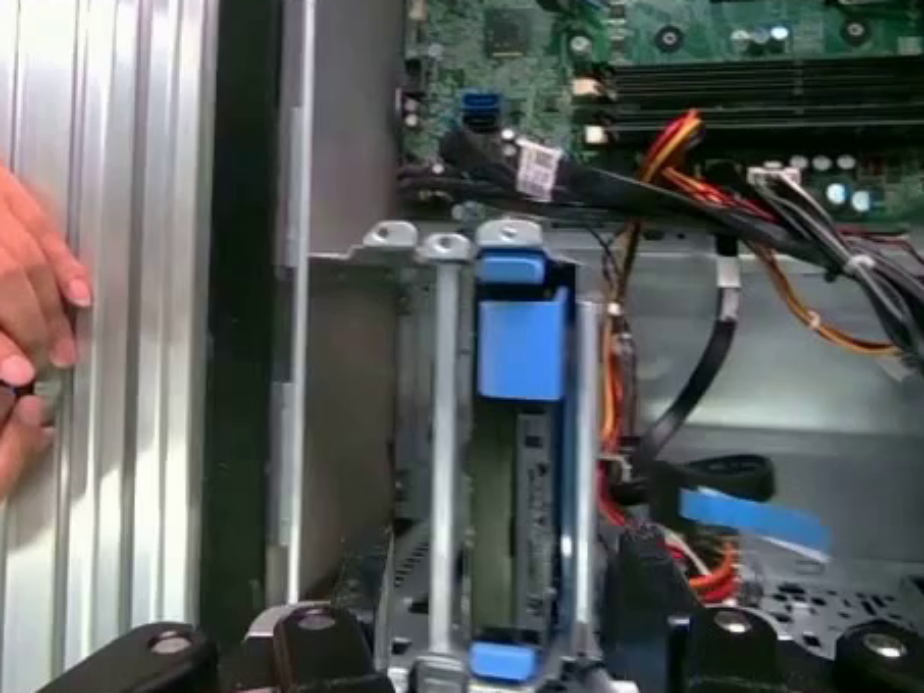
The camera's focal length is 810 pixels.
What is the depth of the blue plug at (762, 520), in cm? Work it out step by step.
Real span ≈ 3.2 cm
Opposite edges: (681, 495), (828, 542)
Apparent span = √((828 − 681)² + (542 − 495)²) = 154 px
Depth = focal length × real span ÷ apparent span = 810 × 3.2 ÷ 154 = 16.8 cm
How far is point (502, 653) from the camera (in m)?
0.21
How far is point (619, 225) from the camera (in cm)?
30.3
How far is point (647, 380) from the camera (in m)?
0.36
